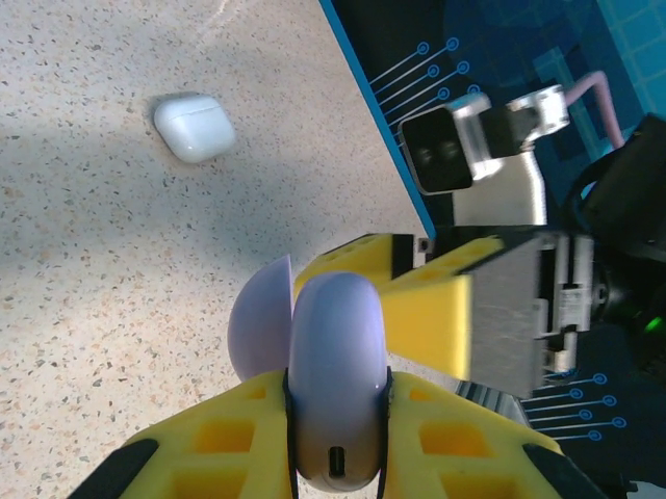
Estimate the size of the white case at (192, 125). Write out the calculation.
Actual span ≈ 4.5 cm
Edges: (179, 97), (209, 158)
Apparent span = sqrt((209 - 179)^2 + (158 - 97)^2) = 68 px
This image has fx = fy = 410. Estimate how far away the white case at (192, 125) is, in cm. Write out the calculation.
Depth = focal length * actual span / apparent span = 410 * 4.5 / 68 = 27.1 cm
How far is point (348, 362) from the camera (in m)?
0.074
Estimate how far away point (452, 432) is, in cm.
6.9
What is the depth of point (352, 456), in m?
0.074
